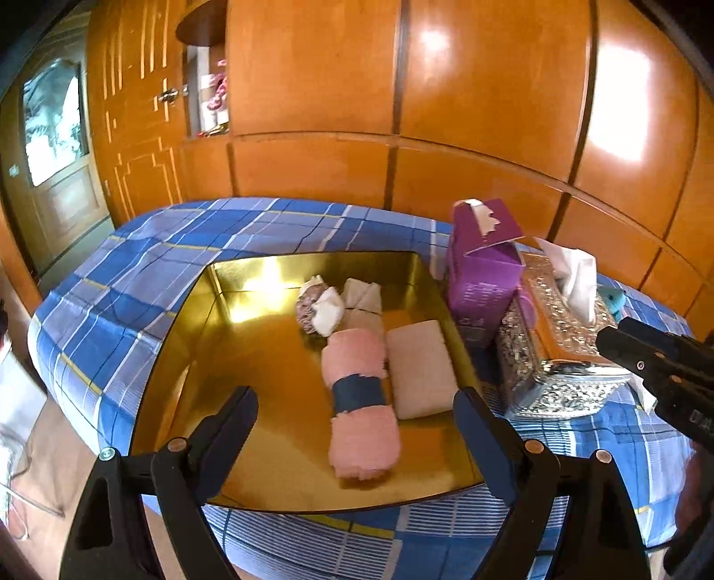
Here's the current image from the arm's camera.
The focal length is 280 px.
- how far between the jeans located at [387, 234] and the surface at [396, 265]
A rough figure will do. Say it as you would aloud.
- no jeans in this image
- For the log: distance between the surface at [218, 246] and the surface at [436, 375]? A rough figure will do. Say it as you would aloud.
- forty-one centimetres
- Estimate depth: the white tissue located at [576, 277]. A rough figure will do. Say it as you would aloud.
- twenty centimetres
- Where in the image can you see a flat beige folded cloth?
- [420, 370]
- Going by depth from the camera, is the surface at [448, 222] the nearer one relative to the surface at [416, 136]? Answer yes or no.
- no
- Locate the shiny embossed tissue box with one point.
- [558, 353]
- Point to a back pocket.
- back pocket not visible
